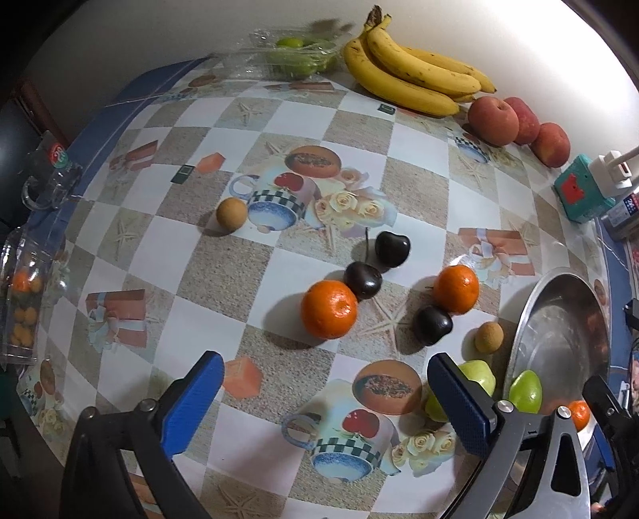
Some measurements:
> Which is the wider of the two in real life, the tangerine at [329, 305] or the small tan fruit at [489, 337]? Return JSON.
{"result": "tangerine"}
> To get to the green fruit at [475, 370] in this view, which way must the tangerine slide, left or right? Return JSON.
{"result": "right"}
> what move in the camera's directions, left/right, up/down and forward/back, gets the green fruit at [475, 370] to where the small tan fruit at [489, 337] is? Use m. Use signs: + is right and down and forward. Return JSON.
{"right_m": 0.022, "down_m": -0.017, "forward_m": 0.016}
